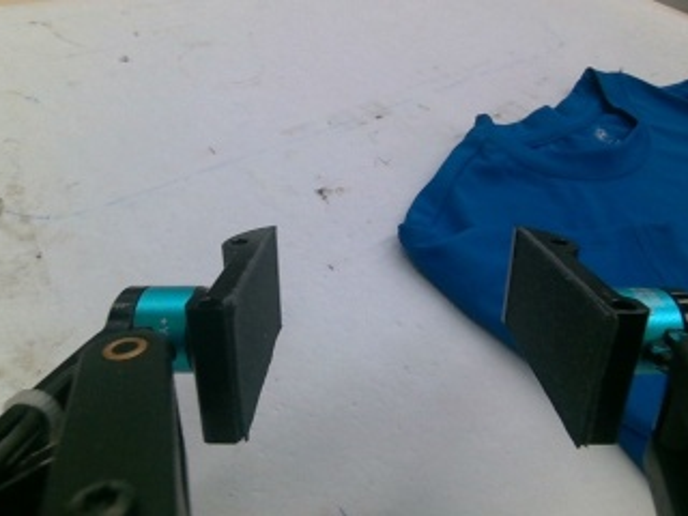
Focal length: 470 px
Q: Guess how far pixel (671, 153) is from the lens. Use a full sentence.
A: Pixel (671, 153) lies at roughly 0.273 metres from the camera.
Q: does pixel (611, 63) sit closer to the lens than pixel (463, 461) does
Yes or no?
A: no
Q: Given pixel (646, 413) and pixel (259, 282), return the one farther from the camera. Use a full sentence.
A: Of pixel (646, 413) and pixel (259, 282), the one farther from the camera is pixel (646, 413).
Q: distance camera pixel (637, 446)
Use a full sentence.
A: In this image, the depth of pixel (637, 446) is roughly 0.145 metres.
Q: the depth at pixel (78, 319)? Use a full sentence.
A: Relative to the camera, pixel (78, 319) sits at a depth of 0.155 metres.
